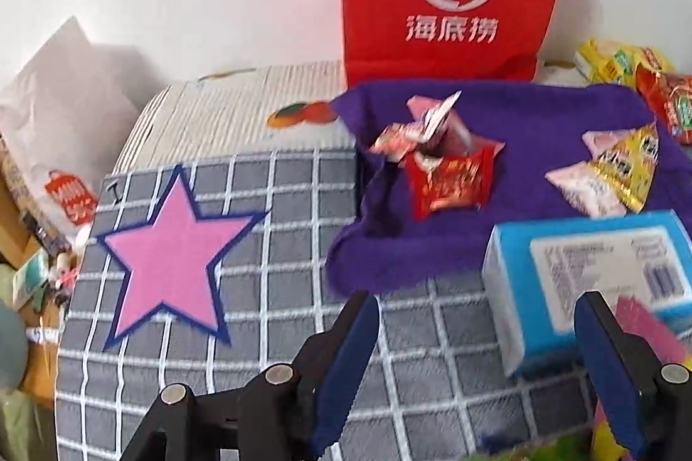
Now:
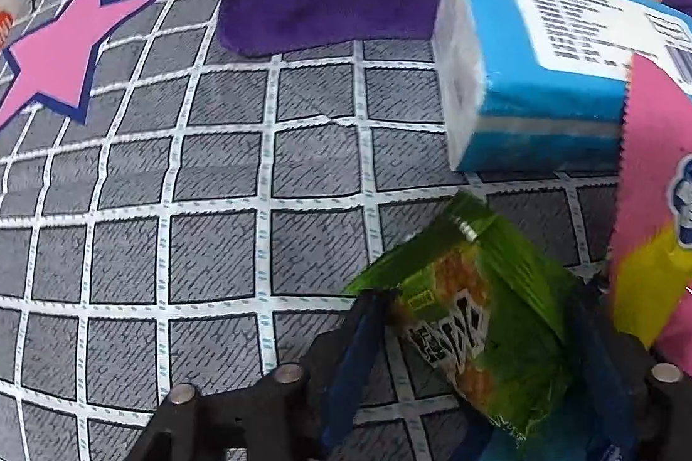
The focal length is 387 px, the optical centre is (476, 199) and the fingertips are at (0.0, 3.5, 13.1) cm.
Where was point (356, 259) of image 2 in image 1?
[457, 438]
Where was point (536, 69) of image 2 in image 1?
[553, 334]
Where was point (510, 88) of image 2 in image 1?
[538, 348]
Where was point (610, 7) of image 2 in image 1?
[604, 250]
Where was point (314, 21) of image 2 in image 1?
[398, 270]
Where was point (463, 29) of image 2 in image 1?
[507, 300]
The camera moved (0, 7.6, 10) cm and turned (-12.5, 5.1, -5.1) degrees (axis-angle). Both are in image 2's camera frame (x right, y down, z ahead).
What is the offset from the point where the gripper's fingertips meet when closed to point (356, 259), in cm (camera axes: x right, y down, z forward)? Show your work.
Same point in image 1: (457, 438)
Lens distortion: too large to triangulate
Depth by eye ≈ 12.9 cm
Right of the camera ≈ -4.2 cm
Down from the camera ≈ 2.1 cm
From the fingertips = (right, down, depth) - fingertips = (-4.2, 2.1, 12.9) - (0.0, 3.5, 13.1) = (-4.2, -1.4, -0.2) cm
Would the fingertips close on that exact spot? maybe
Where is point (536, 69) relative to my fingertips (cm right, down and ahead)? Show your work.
Same point in image 1: (553, 334)
Lens distortion: too large to triangulate
Depth by eye ≈ 12.3 cm
Right of the camera ≈ 2.0 cm
Down from the camera ≈ -4.3 cm
From the fingertips = (right, down, depth) - fingertips = (2.0, -4.3, 12.3) - (0.0, 3.5, 13.1) = (2.0, -7.8, -0.8) cm
Would the fingertips close on that exact spot? no
